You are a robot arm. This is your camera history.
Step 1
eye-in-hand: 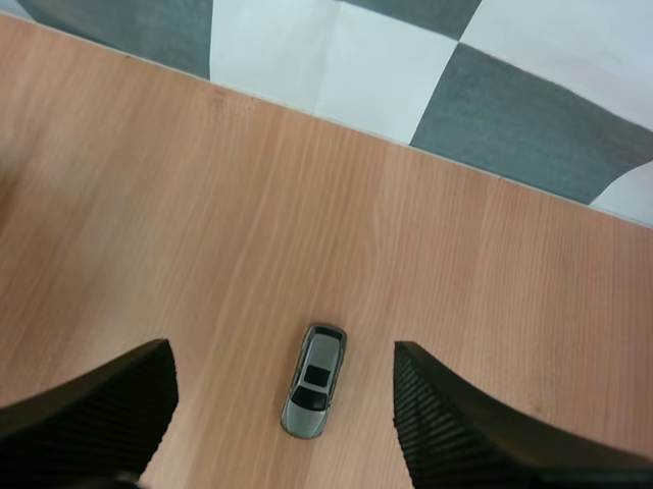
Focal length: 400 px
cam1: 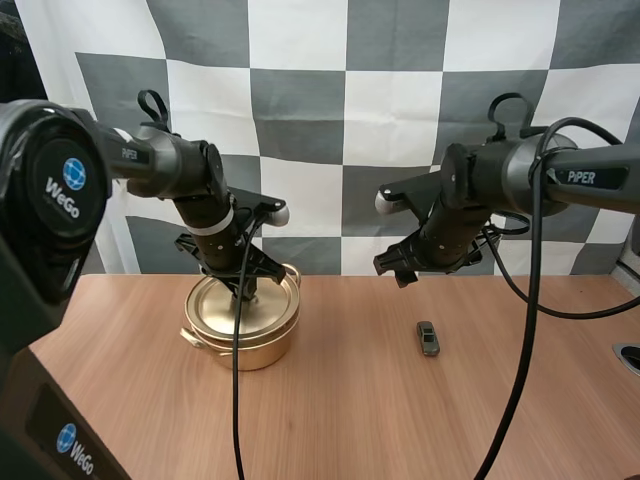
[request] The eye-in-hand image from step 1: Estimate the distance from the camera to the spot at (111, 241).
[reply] 25.1 cm
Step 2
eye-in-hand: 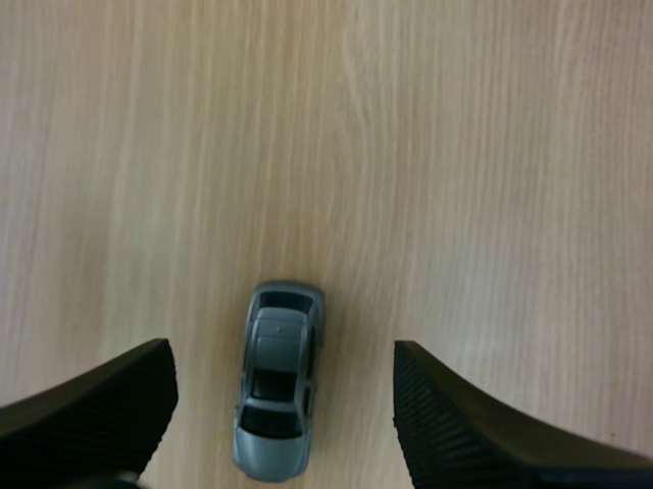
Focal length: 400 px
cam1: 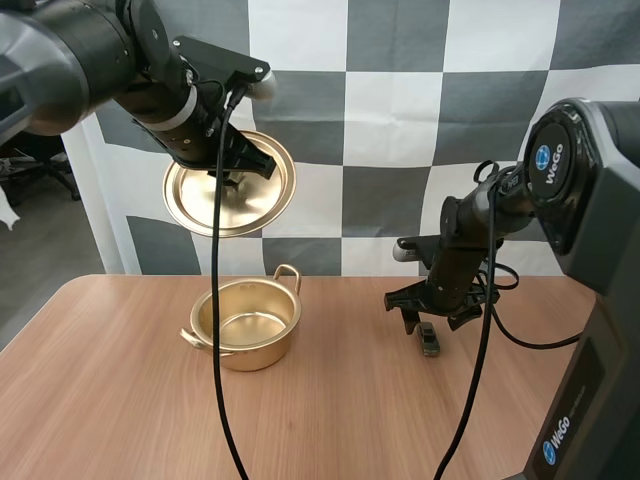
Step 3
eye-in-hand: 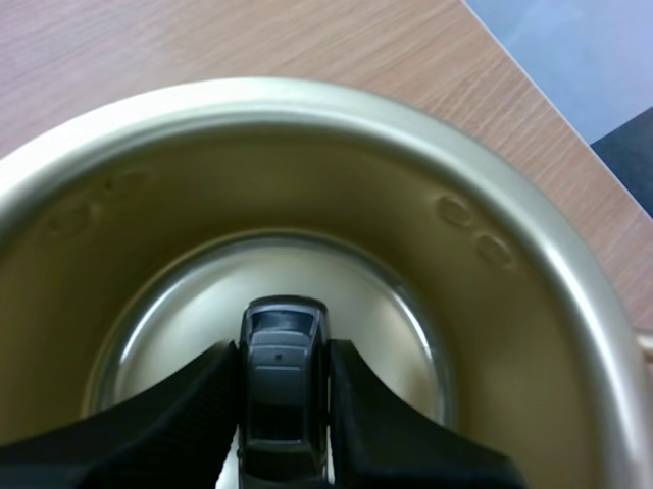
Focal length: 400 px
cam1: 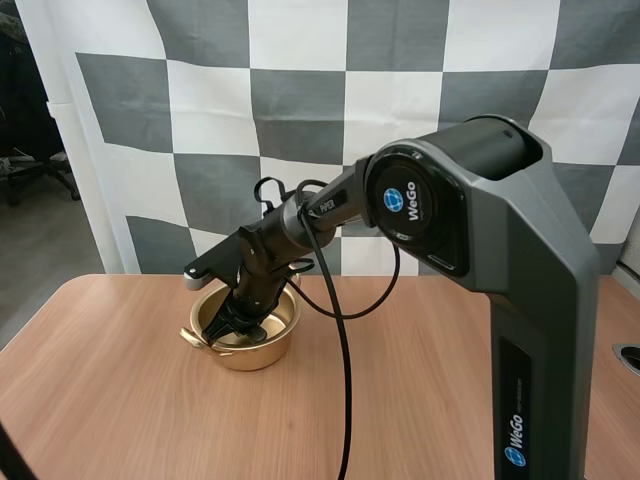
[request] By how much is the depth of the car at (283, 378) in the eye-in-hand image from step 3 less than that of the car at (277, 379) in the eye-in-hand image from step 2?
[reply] 2.1 cm
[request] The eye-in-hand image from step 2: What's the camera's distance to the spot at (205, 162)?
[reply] 14.7 cm
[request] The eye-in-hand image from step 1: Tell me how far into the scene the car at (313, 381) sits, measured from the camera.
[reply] 22.7 cm
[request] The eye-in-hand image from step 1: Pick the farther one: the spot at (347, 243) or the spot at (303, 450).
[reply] The spot at (347, 243)
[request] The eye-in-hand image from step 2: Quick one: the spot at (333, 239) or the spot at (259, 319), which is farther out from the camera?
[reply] The spot at (333, 239)
